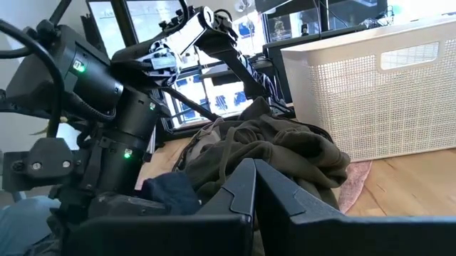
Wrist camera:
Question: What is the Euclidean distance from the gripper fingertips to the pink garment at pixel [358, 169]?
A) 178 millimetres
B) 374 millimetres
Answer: B

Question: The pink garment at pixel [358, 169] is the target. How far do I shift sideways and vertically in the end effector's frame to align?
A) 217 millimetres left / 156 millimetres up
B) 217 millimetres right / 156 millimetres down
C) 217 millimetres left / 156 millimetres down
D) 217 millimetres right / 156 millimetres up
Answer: B

